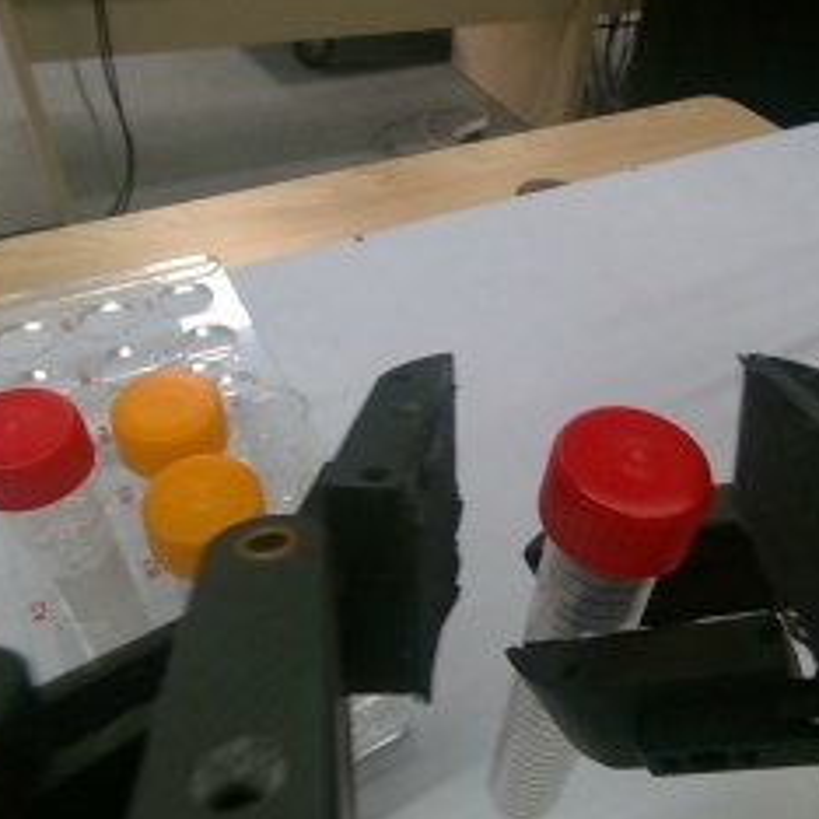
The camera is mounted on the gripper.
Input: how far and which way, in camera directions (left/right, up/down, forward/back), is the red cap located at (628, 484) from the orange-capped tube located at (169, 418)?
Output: 0.081 m to the right, 0.007 m down, 0.052 m back.
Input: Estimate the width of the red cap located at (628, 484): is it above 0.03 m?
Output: No.
